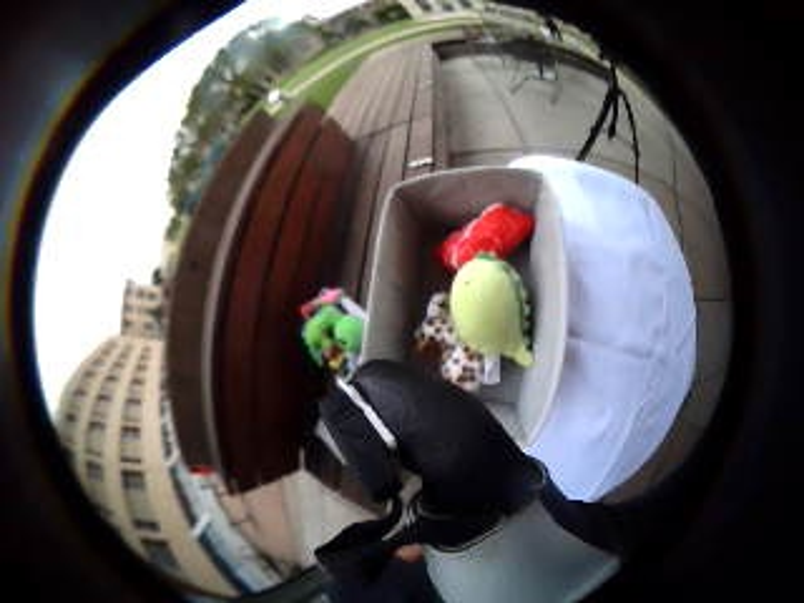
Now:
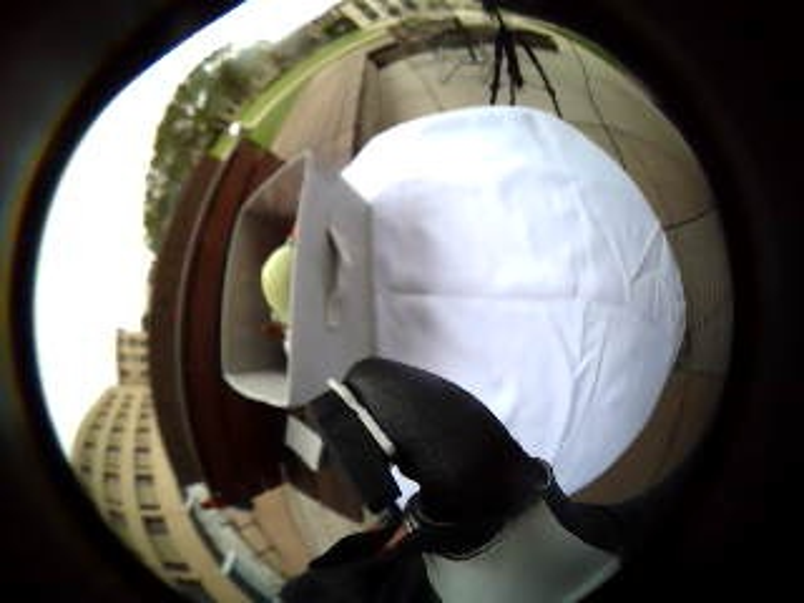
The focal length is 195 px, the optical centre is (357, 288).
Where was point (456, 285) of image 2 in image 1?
[593, 329]
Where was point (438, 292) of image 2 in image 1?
[582, 333]
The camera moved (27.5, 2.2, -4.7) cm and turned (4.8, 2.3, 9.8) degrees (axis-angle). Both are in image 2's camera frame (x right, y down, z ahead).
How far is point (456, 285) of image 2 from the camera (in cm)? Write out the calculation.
In image 1: (593, 329)
Lens distortion: too large to triangulate
Estimated depth ≈ 24.5 cm
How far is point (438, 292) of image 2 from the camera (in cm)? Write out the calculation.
In image 1: (582, 333)
Lens distortion: too large to triangulate
Estimated depth ≈ 25.8 cm
